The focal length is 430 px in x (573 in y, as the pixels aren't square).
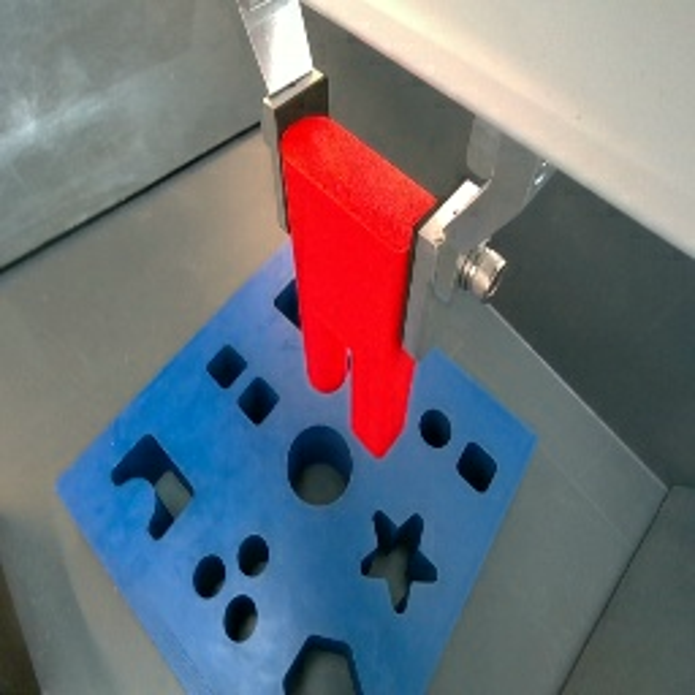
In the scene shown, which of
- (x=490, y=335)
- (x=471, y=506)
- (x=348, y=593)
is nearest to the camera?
(x=348, y=593)

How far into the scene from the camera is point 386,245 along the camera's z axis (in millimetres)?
113

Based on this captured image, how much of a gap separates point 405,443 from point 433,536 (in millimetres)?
48

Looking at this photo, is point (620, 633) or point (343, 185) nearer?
point (343, 185)

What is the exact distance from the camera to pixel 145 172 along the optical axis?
45.0 cm

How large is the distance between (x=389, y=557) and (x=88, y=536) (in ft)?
0.645

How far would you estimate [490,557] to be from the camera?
1.008 feet

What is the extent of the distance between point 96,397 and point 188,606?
0.584ft

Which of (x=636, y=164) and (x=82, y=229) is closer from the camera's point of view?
(x=636, y=164)

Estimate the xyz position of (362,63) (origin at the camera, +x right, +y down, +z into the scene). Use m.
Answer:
(0.024, -0.224, 0.443)

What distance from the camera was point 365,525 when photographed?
264 mm

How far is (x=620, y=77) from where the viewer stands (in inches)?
2.39

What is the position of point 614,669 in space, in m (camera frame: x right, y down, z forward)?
(0.171, 0.150, 0.260)

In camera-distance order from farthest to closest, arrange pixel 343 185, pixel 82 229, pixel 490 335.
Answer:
pixel 82 229, pixel 490 335, pixel 343 185

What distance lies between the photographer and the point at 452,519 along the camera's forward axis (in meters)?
0.268

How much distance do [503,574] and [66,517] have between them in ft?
1.047

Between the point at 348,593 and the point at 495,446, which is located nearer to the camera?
the point at 348,593

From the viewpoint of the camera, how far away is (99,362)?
1.191 feet

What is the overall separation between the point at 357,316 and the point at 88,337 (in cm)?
32.6

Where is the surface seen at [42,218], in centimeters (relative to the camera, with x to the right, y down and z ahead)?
(-29.1, -9.4, 41.0)

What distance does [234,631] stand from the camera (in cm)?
26.1

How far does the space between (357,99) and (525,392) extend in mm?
287

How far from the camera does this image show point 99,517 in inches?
10.20
